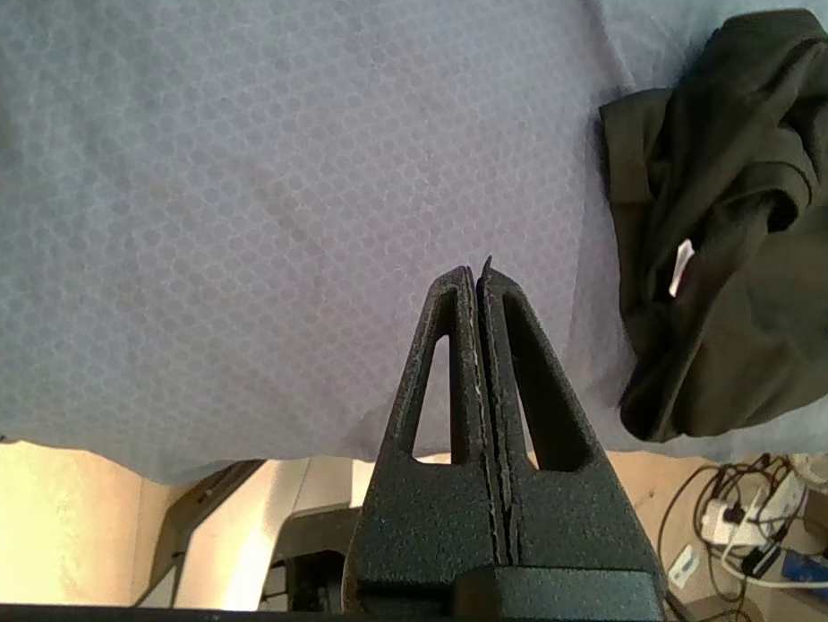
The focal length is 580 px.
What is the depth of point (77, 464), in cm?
72.2
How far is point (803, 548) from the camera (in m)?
1.329
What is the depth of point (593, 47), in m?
0.304
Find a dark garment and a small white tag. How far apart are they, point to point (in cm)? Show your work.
Dark garment: pixel (781, 311), depth ≈ 35.4 cm
Small white tag: pixel (686, 565), depth ≈ 121.6 cm
Gap in the image plane ≈ 63.2 cm
Depth gap = 121.6 - 35.4 = 86.2 cm
Straight-line distance = sqrt(gap in the image plane^2 + depth gap^2) = sqrt(63.2^2 + 86.2^2) = 106.9 cm
